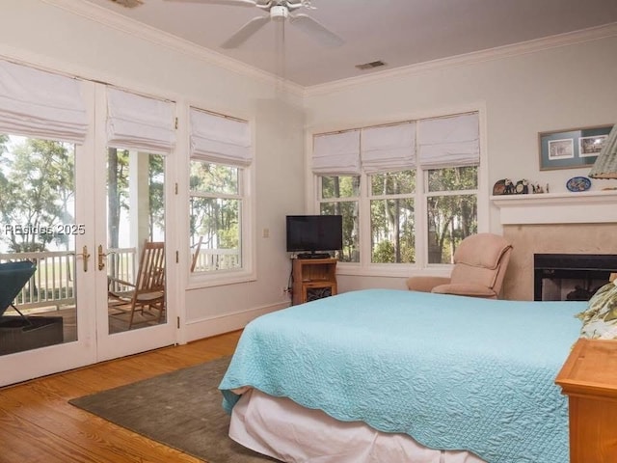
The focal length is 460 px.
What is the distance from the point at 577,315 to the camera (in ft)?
7.22

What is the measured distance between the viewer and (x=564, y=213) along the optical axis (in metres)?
4.32

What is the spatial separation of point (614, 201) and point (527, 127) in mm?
1074

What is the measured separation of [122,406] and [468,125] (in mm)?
4178

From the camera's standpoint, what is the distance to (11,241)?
331 cm

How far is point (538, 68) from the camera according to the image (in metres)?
4.58

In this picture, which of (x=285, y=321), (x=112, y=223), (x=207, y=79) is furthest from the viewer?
(x=207, y=79)

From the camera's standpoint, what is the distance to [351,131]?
5734 mm

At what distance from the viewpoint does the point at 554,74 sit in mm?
4504

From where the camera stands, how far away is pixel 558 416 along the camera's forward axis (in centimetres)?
150

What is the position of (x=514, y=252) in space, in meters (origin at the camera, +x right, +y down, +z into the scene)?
(2.06, 0.21, 4.61)

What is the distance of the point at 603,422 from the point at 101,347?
3784 millimetres

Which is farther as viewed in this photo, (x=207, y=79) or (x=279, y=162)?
(x=279, y=162)

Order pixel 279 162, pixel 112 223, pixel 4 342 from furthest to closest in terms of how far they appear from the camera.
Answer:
1. pixel 279 162
2. pixel 112 223
3. pixel 4 342

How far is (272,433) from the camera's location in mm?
2162

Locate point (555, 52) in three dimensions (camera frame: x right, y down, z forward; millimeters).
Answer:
(2418, -1749, 4496)

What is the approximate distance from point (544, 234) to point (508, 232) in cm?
32

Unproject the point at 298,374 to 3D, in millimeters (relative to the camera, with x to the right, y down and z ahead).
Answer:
(-45, 640, 2055)

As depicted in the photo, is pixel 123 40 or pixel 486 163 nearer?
pixel 123 40

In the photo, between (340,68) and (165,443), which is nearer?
(165,443)

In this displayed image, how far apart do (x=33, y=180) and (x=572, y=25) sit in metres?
4.76

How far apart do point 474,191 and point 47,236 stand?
162 inches

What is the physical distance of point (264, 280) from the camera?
5.47 metres
